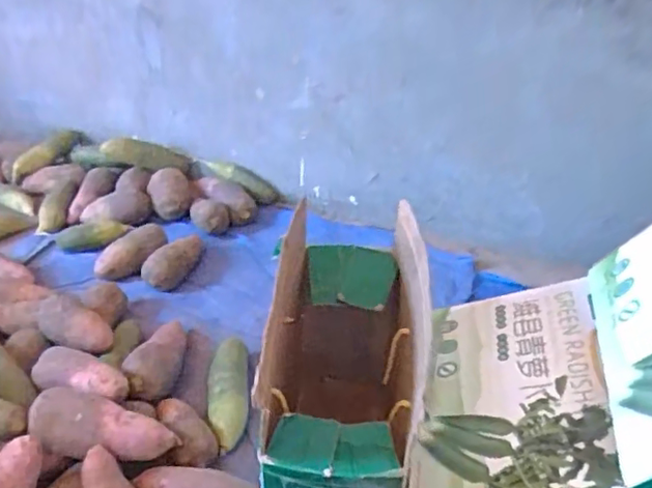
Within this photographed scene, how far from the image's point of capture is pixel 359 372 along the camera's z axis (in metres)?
0.890

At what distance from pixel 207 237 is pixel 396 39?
1.716 ft

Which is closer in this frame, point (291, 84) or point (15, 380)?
point (15, 380)

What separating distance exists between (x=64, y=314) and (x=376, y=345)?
1.584 ft

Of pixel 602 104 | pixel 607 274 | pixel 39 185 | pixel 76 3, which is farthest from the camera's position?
pixel 39 185

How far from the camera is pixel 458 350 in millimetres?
830

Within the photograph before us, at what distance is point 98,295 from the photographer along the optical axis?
102.1 centimetres

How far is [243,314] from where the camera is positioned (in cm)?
109.2

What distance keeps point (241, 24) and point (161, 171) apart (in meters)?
0.351

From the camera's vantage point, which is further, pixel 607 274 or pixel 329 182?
pixel 329 182

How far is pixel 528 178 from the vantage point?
1145 millimetres

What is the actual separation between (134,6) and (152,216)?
16.10 inches

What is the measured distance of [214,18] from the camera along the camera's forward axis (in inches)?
47.70

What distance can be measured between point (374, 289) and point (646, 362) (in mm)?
304

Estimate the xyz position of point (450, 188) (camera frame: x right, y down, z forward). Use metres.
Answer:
(0.240, -0.108, 1.223)

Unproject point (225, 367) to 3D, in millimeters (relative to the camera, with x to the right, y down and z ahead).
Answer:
(-155, 189, 911)

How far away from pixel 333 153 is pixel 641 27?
1.786ft

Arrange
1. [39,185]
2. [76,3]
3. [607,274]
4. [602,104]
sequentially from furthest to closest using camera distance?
[39,185]
[76,3]
[602,104]
[607,274]

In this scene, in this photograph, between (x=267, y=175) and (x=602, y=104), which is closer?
(x=602, y=104)

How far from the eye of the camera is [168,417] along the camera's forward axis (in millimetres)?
822

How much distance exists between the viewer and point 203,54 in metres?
1.265

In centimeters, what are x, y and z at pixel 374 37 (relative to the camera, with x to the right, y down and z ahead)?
(8.7, -37.9, 116.3)

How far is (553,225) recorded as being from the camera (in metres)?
1.150
